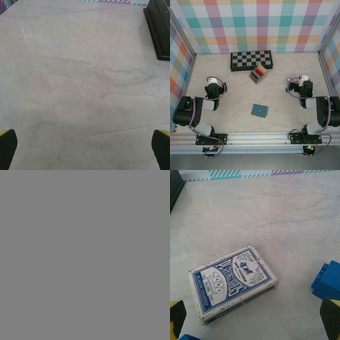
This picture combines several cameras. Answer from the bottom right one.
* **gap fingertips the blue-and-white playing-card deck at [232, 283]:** 66mm.
